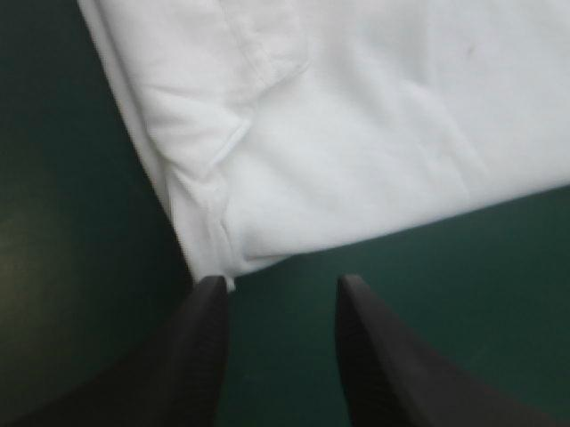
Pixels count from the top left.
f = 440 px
Operator: Given the spot at pixel (566, 133) and the spot at pixel (132, 138), return the one closer to the camera.
Robot: spot at pixel (132, 138)
Operator: Given the T-shirt located at (214, 258) and the spot at pixel (550, 89), return the one closer to the camera.
Robot: T-shirt located at (214, 258)
Operator: Distance from camera to the spot at pixel (477, 20): does it exceed 30 cm?
Robot: No.
Operator: How far is the T-shirt located at (214, 258) located from the spot at pixel (550, 89), in cm? No need to be exact. Leave out the unit.
Robot: 16
Operator: Depth to the spot at pixel (462, 364), please. Measure in cm. No need to be exact. Leave out the unit.
Robot: 19
